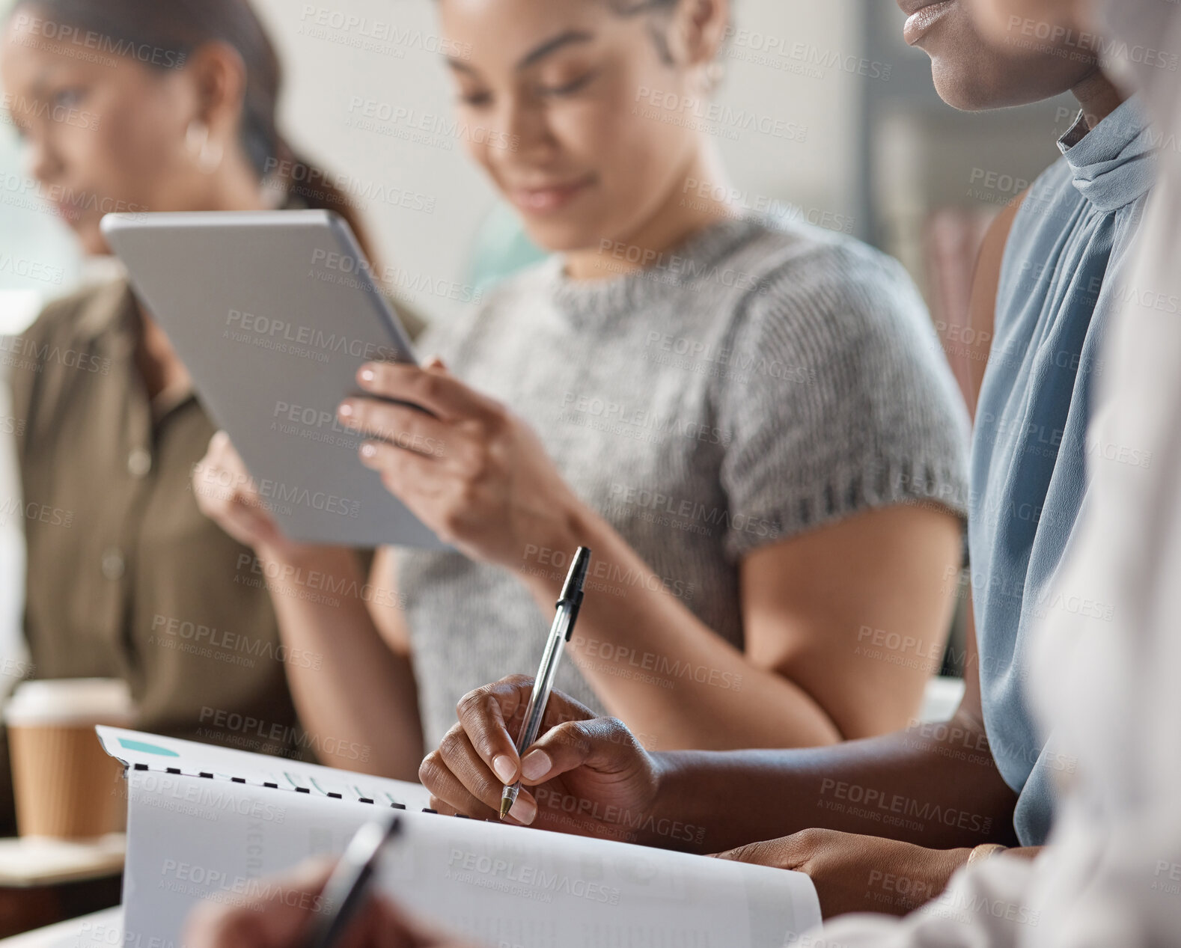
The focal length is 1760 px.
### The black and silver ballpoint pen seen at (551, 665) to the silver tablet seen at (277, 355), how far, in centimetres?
34.7

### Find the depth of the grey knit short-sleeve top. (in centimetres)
120.6

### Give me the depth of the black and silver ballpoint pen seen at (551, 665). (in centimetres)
88.7

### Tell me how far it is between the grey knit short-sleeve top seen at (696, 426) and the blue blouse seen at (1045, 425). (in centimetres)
37.3

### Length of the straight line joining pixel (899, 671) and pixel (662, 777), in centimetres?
30.4

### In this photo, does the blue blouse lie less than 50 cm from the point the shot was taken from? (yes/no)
No

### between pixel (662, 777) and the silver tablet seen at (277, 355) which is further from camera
silver tablet seen at (277, 355)

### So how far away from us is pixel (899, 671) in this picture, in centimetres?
116.1

